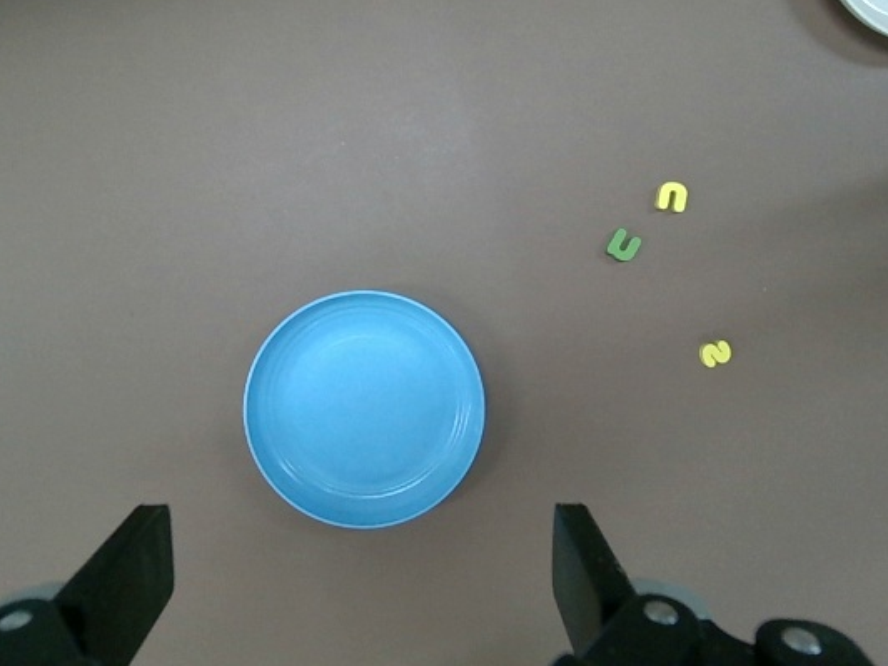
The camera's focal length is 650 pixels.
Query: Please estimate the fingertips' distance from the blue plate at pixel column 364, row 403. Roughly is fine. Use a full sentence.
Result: Distance from the claw tips to the blue plate is estimated at 39 centimeters.
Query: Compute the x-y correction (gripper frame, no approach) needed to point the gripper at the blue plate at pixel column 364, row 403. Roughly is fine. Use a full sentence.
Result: The in-plane displacement from the gripper axis to the blue plate at pixel column 364, row 403 amounts to 3 centimeters left and 8 centimeters down.
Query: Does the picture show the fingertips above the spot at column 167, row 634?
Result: Yes.
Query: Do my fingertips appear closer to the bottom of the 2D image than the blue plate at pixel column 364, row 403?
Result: Yes.
